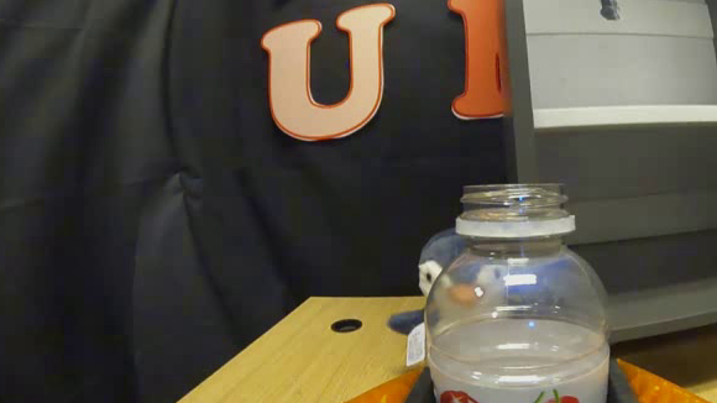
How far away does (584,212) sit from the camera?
50.9cm

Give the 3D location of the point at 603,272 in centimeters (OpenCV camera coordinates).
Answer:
(28.0, 10.0, 39.7)

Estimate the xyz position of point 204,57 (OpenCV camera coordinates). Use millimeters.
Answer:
(-429, -383, 901)

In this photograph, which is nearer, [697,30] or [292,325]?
[697,30]

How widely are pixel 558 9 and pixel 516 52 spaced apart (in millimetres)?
340

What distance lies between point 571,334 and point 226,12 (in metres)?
1.073

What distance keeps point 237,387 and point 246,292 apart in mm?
455

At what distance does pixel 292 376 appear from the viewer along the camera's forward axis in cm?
54.3

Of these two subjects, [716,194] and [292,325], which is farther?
[292,325]

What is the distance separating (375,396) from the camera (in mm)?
123

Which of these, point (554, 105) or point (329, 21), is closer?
point (554, 105)

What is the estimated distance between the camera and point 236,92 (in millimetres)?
919

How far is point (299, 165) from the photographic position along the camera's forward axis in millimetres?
880

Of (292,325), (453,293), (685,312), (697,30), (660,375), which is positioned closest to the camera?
(453,293)

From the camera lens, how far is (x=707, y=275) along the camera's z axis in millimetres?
302

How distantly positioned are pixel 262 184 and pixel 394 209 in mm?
331

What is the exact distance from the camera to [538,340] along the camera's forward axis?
10.0 cm

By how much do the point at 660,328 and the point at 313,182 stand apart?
0.731 metres

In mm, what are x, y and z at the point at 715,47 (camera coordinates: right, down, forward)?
(532, -295, 398)

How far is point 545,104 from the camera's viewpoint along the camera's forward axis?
52.5 cm

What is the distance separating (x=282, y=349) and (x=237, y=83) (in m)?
0.666

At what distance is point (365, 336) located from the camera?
65.6 cm

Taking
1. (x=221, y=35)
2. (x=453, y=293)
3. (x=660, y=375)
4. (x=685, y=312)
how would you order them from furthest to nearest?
(x=221, y=35) > (x=660, y=375) > (x=685, y=312) > (x=453, y=293)
